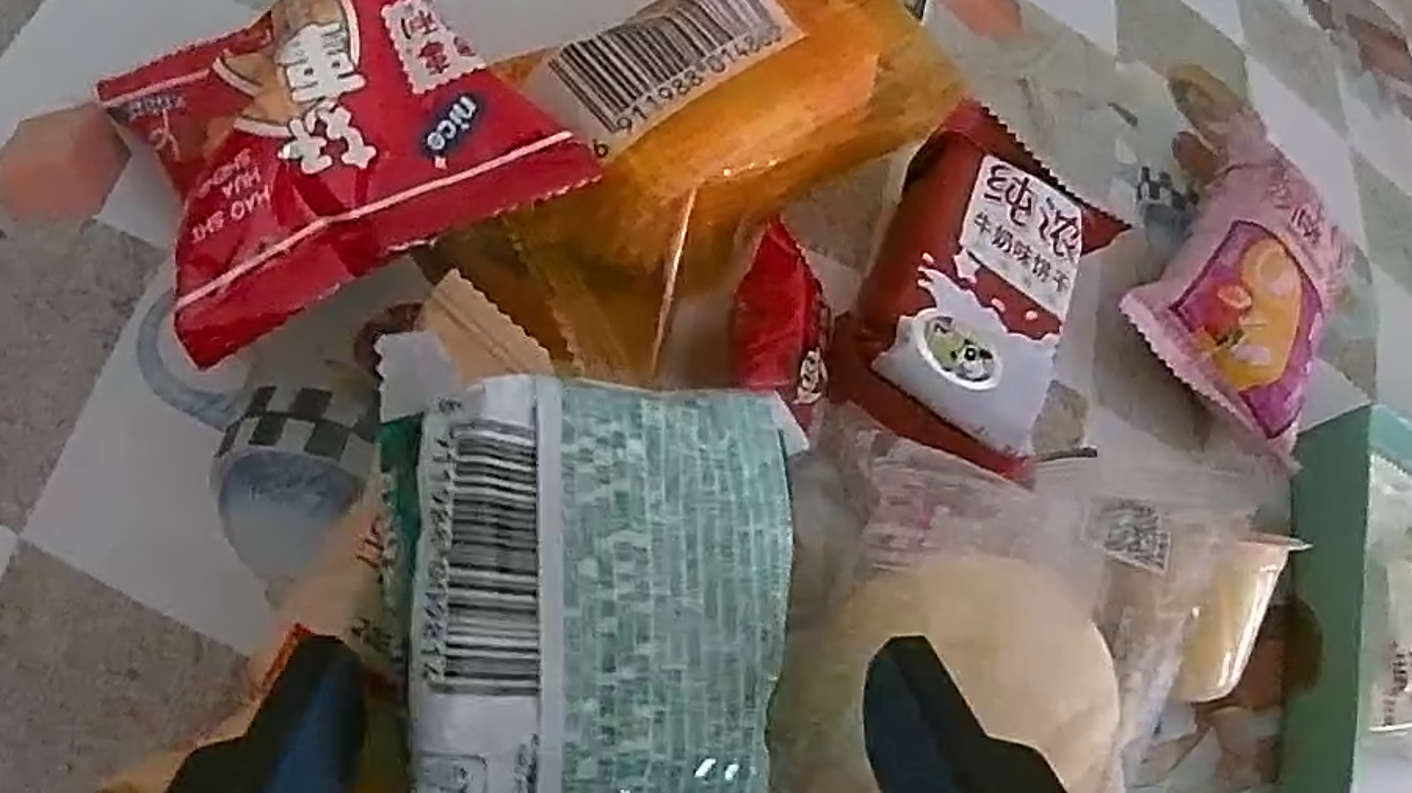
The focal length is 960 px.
Q: Does the small pink packet near (1234,315) lie farther from the camera than the barcode near (485,514), or closer to it?
A. closer B. farther
A: B
Q: For the small pink packet near (1234,315), the stationary target, which direction must the barcode near (485,514) be moved horizontally in the image?
A. left B. right
A: B
Q: With the small pink packet near (1234,315) as the reference, is the barcode near (485,514) down or up on screen?
A. down B. up
A: A
